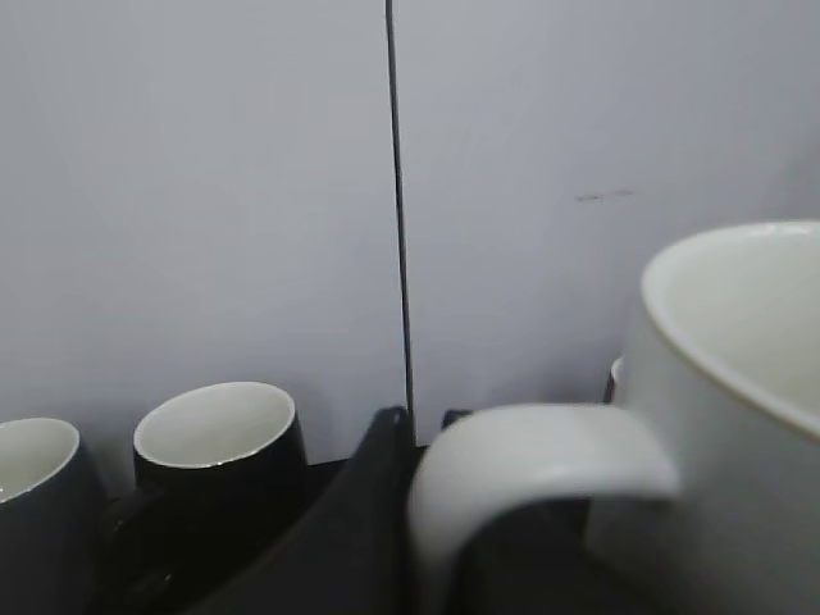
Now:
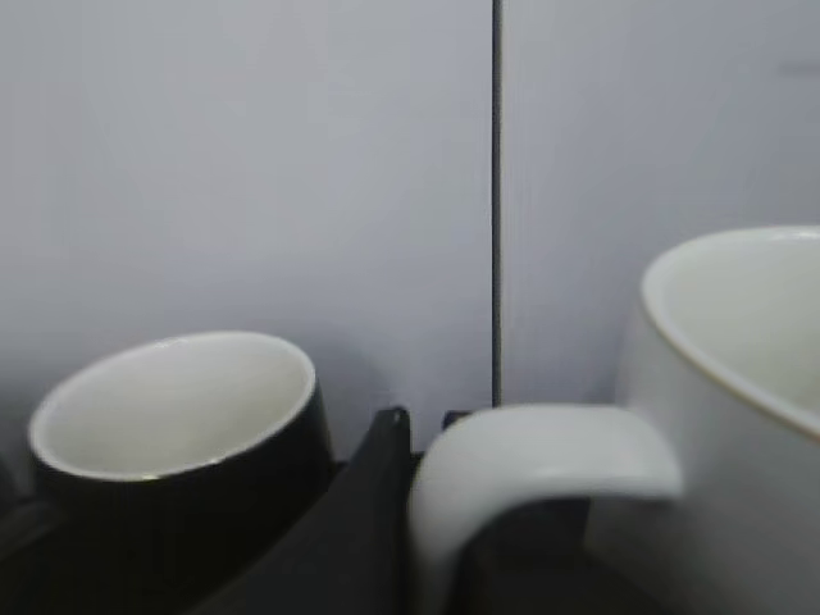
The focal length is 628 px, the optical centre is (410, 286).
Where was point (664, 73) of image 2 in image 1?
[511, 151]
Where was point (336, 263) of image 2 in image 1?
[288, 299]
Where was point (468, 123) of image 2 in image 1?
[377, 193]
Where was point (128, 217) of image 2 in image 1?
[128, 277]
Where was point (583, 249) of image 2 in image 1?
[468, 276]
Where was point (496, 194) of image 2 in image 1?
[402, 241]
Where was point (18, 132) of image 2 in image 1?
[41, 221]
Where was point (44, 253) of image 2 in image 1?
[63, 308]
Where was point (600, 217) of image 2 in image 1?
[477, 252]
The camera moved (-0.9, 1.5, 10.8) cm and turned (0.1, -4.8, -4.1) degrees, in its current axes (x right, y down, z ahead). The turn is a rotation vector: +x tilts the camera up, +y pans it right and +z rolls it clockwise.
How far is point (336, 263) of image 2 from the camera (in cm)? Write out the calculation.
In image 1: (288, 299)
Lens distortion: small
With the camera's turn undone = (288, 299) rotated by (-0.1, 4.8, 4.1) degrees = (341, 293)
Shift in y = 293 - 263 = 30 px
Pixels from centre = 293 - 286 = 7 px
Depth = (focal length · move down - pixels from centre · move ahead) / shift = (628 · 1.5 - 7 · 10.8) / 30 = (942 - 75.6) / 30 = 866.4 / 30 = 28.9 cm
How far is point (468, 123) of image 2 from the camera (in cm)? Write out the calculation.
In image 1: (377, 193)
Lens distortion: small
With the camera's turn undone = (377, 193) rotated by (-0.1, 4.8, 4.1) degrees = (436, 194)
Shift in y = 194 - 123 = 71 px
Pixels from centre = 194 - 286 = -92 px
Depth = (focal length · move down - pixels from centre · move ahead) / shift = (628 · 1.5 - (-92) · 10.8) / 71 = (942 - (-993.6)) / 71 = 1935.6 / 71 = 27.3 cm
